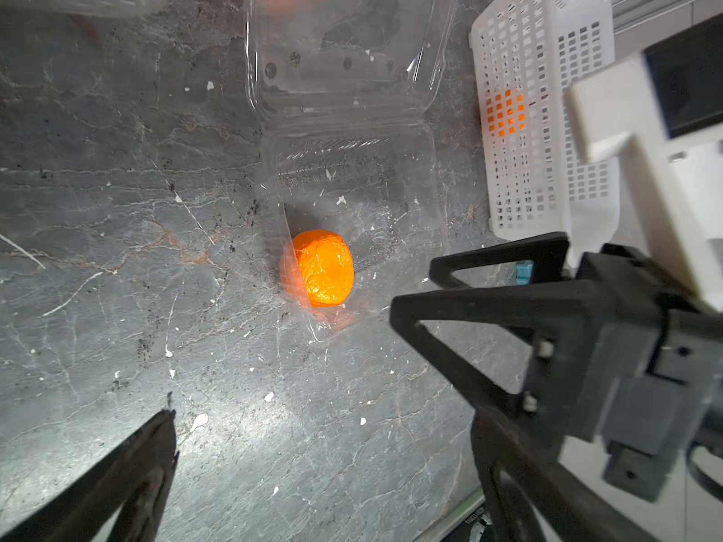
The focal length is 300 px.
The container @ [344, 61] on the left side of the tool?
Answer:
No
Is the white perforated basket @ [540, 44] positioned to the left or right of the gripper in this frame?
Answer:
right
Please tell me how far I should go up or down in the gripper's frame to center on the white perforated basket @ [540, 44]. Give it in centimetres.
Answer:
up 13.5
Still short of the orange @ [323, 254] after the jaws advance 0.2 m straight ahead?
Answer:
No
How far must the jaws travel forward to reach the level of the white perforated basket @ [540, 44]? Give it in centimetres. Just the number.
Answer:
33.0
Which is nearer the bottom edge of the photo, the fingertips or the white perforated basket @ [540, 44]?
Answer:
The fingertips
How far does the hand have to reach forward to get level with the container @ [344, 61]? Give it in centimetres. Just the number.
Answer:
26.4
